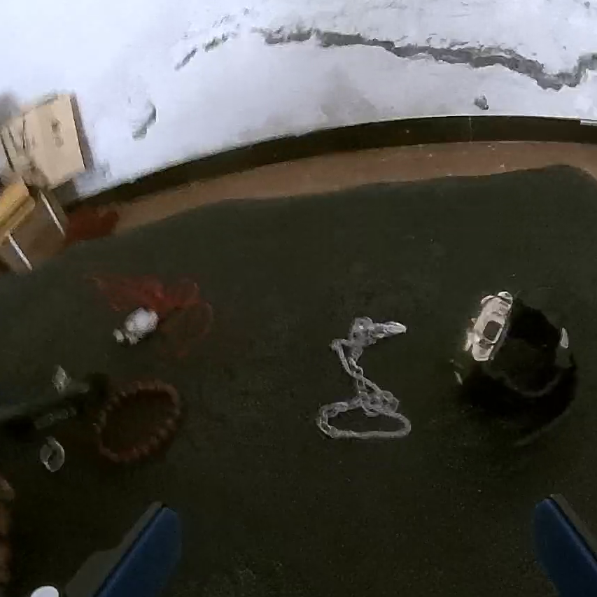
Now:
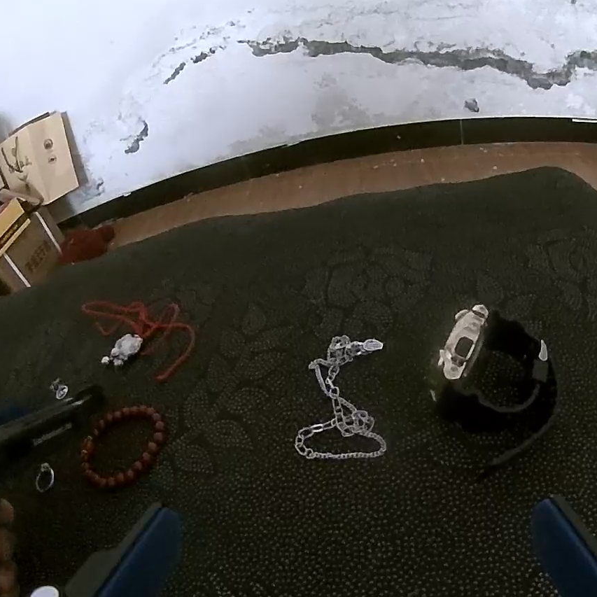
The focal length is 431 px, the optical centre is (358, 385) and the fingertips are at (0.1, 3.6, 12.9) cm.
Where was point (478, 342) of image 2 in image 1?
[504, 327]
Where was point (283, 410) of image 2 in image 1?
[305, 389]
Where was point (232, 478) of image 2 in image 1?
[252, 455]
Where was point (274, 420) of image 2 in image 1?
[295, 398]
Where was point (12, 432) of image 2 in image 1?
[17, 410]
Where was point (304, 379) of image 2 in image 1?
[327, 359]
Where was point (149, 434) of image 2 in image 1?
[167, 410]
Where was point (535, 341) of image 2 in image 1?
[556, 329]
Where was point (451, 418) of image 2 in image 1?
[475, 401]
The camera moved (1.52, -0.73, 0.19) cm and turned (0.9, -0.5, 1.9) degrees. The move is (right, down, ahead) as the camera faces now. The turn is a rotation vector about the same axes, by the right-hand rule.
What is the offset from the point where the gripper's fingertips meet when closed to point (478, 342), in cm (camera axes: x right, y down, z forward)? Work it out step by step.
Same point in image 1: (504, 327)
Lens distortion: too large to triangulate
Estimated depth ~ 19.9 cm
Right of the camera ~ 5.7 cm
Down from the camera ~ -2.0 cm
From the fingertips = (right, down, depth) - fingertips = (5.7, -2.0, 19.9) - (0.1, 3.6, 12.9) = (5.6, -5.6, 7.0) cm
Would closing now pinch that exact spot? no
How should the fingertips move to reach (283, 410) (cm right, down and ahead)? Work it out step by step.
Same point in image 1: (305, 389)
Lens distortion: small
Without the rotation = (305, 389) rotated by (-0.9, 0.5, -1.9) degrees = (309, 397)
Shift in x = 309 - 283 = 26 px
Pixels from centre = 309 - 358 = -49 px
Depth = (focal length * move right - pixels from centre * move ahead) / shift = (431 * 1.52 - (-49) * 0.19) / 26 = (655.12 - (-9.31)) / 26 = 664.43 / 26 = 25.6 cm
Right of the camera = (x - centre x) * depth / focal length = (283 - 358) * 25.6 / 431 = -4.5 cm
Down from the camera = (y - centre y) * depth / focal length = (410 - 385) * 25.6 / 431 = 1.5 cm
From the fingertips = (right, down, depth) - fingertips = (-4.5, 1.5, 25.6) - (0.1, 3.6, 12.9) = (-4.6, -2.1, 12.7) cm
Would closing now pinch that exact spot? no
